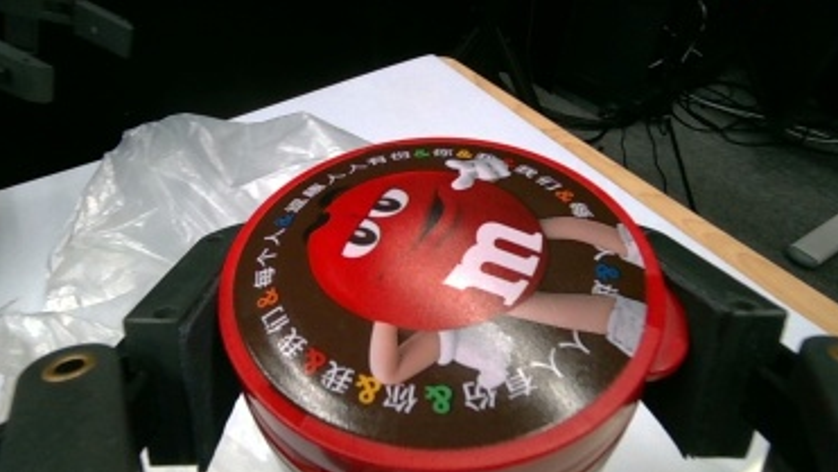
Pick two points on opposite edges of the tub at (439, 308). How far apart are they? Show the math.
True span: about 6.7 cm
Edges: (220, 311), (681, 311)
Span in pixels = 681 - 220 = 461 px
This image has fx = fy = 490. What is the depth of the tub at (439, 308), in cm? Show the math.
Depth = focal length * true span / span in pixels = 490 * 6.7 / 461 = 7.1 cm
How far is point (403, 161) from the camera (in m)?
0.091
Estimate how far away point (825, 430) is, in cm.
5.3
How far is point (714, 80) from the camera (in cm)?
174.8
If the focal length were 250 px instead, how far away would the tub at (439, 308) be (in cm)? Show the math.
Depth = focal length * true span / span in pixels = 250 * 6.7 / 461 = 3.6 cm
